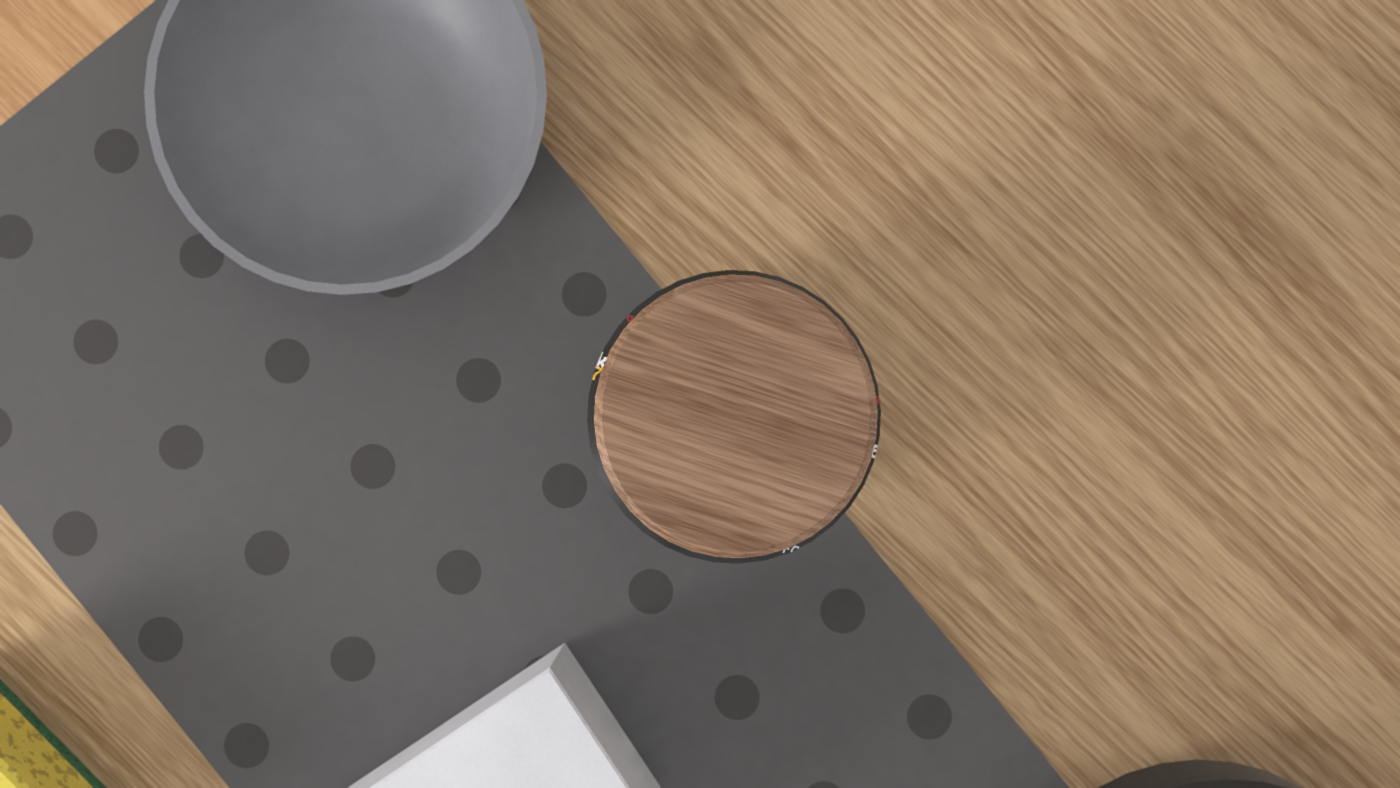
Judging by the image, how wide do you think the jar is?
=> 6.9 centimetres.
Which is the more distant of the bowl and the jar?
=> The bowl.
